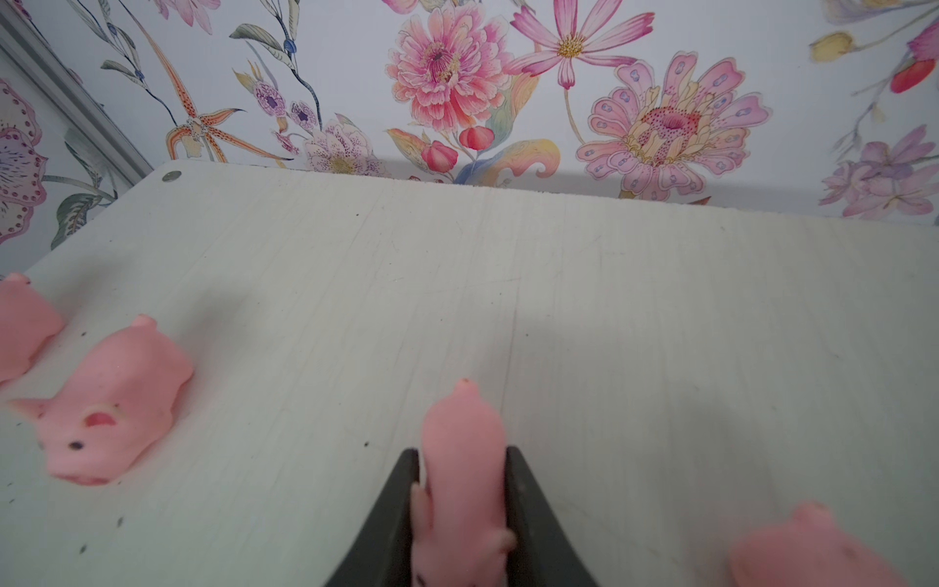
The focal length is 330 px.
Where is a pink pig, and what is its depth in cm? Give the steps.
Pixel: (109, 414)
Edge pixels: (82, 360), (142, 451)
Apparent size = sqrt((142 - 82)^2 + (451 - 360)^2) = 109 px
Real size ≈ 3.5 cm
Distance = focal length * real size / apparent size = 330 * 3.5 / 109 = 10.6 cm
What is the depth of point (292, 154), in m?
0.43
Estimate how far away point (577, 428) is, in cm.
11.0
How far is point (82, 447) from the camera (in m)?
0.10
